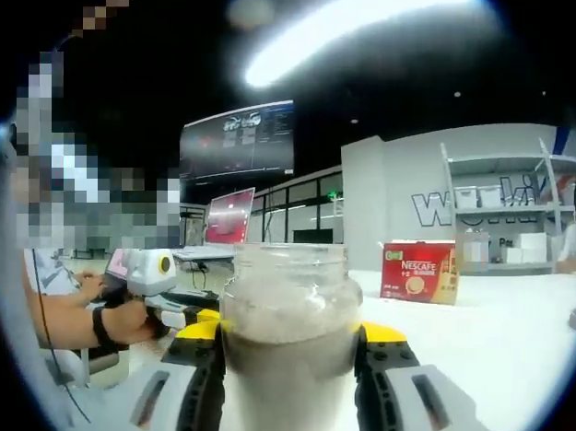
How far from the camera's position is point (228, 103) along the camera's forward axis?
2114 mm

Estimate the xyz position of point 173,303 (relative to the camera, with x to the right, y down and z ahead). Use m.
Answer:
(-0.160, 0.118, 0.215)

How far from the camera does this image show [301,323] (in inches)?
2.62

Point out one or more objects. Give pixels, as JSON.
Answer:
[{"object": "clear glass jar", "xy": [289, 335]}]

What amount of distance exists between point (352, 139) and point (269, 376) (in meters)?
3.258

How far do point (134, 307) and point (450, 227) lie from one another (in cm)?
287.0

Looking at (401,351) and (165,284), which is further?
(165,284)

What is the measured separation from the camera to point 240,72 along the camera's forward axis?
1623 mm

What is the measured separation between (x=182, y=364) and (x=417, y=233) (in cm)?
284.2

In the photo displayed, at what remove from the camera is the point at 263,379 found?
0.063 m

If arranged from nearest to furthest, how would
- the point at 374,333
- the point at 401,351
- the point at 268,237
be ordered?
the point at 401,351 < the point at 374,333 < the point at 268,237

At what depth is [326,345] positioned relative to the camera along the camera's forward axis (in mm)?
67

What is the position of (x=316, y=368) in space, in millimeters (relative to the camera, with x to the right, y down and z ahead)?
(12, 65, 64)

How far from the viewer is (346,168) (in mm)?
2995

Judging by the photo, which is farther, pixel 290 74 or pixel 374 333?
pixel 290 74

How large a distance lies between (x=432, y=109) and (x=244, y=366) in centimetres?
290.8

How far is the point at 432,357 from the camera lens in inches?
6.50

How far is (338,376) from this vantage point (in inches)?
2.65
